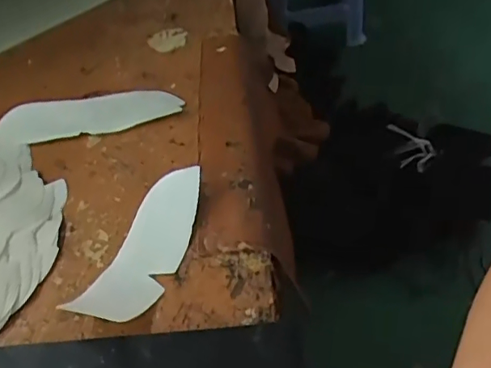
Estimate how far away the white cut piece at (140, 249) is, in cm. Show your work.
Edges: (199, 166), (81, 314)
Physical span ≈ 15.8 cm
Span in the image = √((199 − 81)² + (314 − 166)²) = 189 px
Focal length ≈ 530 px
Distance from the camera = focal length × physical span / span in the image = 530 × 15.8 / 189 = 44.3 cm
